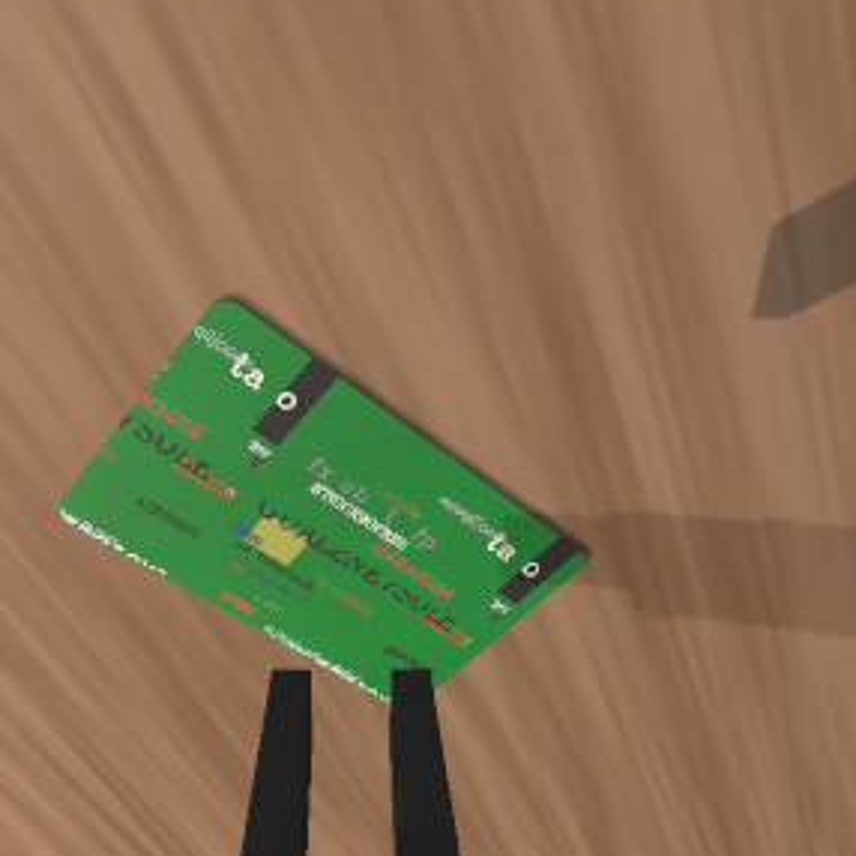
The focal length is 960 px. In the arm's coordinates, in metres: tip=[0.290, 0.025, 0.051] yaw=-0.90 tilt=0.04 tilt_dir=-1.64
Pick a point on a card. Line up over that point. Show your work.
Card: pixel (312, 510)
Spot straight below the gripper: (344, 522)
Error right in the picture ≈ -0.006 m
Error up in the picture ≈ 0.002 m
Picture right, in the arm's axes = (cos(yaw), sin(yaw)) = (cos(-0.90), sin(-0.90)) = (0.622, -0.783)
Picture up, in the arm's axes = (-sin(yaw), cos(yaw)) = (0.783, 0.622)
Move = error right * picture right + error up * picture up = -0.006 * (0.622, -0.783) + 0.002 * (0.783, 0.622) = (-0.002, 0.006) m
Goal = tip + move = (0.290, 0.025) + (-0.002, 0.006) = (0.288, 0.031) m
Length of the move = sqrt((-0.002)^2 + 0.006^2) = 0.006 m
Already lined up (within 0.02 m)? 0.006 < 0.02, so yes
